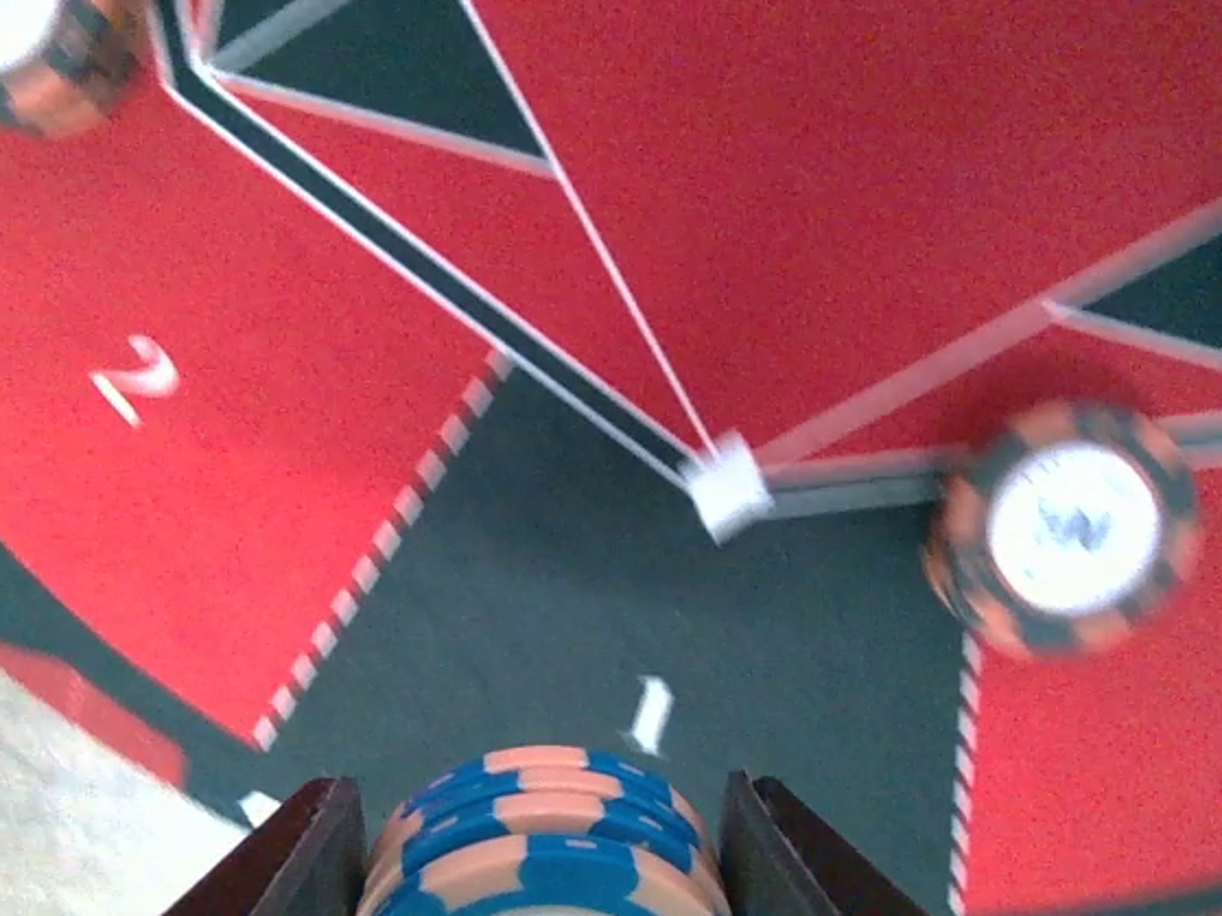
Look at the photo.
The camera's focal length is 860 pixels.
To grasp the chip @ x=1067, y=532, the gripper must open about four centimetres.
From the viewpoint of this photo, the chip @ x=1067, y=532 is fourteen centimetres away.
